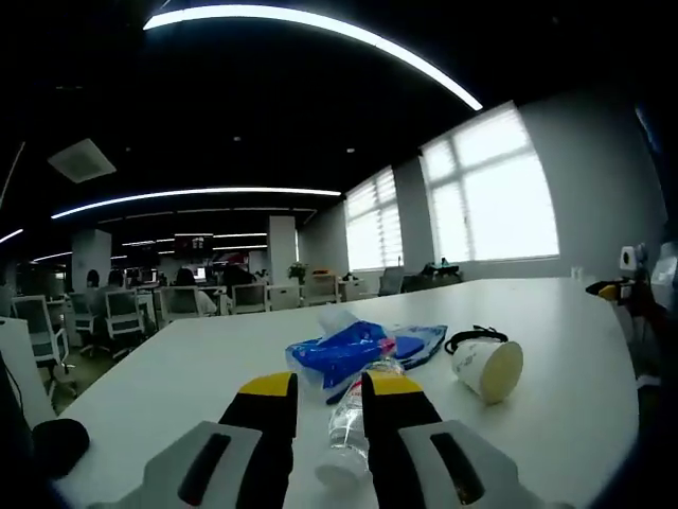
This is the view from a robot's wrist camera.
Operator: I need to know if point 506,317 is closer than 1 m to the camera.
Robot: yes
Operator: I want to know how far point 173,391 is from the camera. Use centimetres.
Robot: 23.4 cm
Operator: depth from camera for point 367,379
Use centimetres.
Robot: 10.1 cm
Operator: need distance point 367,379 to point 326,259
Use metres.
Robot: 5.378 m
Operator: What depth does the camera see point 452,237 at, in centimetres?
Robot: 294.7 cm
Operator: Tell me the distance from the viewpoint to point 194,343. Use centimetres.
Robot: 49.2 cm
